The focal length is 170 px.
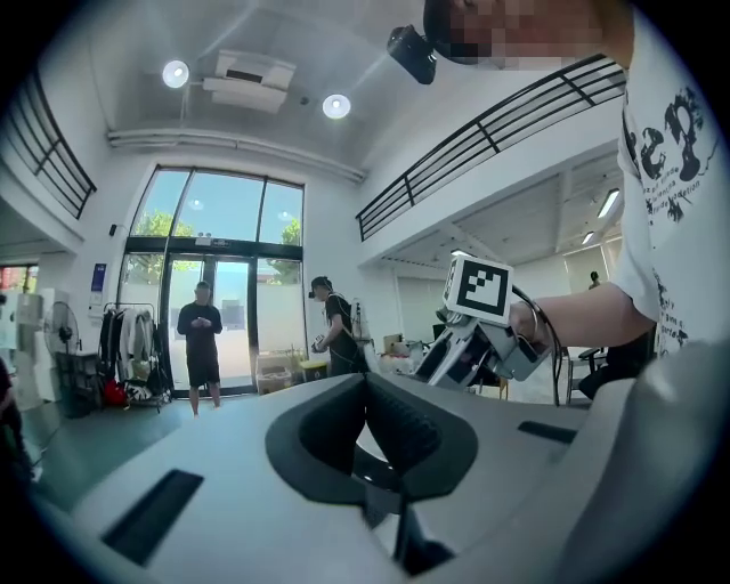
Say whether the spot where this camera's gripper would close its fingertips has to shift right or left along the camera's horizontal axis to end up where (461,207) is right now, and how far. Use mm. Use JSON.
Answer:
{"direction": "right", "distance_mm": 1507}

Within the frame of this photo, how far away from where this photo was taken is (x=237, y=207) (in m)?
3.402

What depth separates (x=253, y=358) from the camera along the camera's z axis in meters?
3.036

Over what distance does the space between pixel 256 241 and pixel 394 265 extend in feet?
13.027

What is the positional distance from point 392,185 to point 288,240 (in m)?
2.858

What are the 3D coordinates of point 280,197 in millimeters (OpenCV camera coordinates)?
(-2270, -2509, 4057)

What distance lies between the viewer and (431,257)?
5257 millimetres

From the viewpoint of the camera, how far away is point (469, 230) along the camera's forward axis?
3.594 metres

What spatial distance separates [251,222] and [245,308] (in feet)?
6.708

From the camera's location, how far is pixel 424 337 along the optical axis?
5651 millimetres

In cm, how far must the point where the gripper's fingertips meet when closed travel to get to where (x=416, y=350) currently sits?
477.4

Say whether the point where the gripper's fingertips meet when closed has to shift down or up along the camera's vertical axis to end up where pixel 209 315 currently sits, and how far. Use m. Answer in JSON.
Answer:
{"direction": "down", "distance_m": 0.312}

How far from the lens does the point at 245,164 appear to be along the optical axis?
3.286 meters

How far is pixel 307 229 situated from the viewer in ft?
13.408

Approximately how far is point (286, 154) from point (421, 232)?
3.983m

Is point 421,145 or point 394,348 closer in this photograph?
point 421,145

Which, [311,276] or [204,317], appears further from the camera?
[311,276]

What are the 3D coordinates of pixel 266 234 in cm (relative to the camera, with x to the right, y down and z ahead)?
(-235.0, -135.3, 371.2)

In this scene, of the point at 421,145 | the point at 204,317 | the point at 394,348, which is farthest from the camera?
the point at 394,348

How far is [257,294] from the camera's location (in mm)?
3369

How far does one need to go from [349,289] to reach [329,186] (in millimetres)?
3170

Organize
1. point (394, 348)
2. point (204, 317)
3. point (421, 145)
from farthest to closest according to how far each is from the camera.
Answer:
point (394, 348) → point (421, 145) → point (204, 317)

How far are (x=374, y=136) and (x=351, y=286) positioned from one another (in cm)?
443.0

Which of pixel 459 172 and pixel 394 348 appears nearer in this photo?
pixel 459 172

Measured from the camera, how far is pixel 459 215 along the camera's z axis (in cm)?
248.8

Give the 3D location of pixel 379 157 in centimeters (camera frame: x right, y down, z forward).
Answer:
(42.7, -374.0, 413.7)

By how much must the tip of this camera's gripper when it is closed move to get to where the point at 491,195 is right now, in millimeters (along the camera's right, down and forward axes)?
(1794, -1405, 1826)
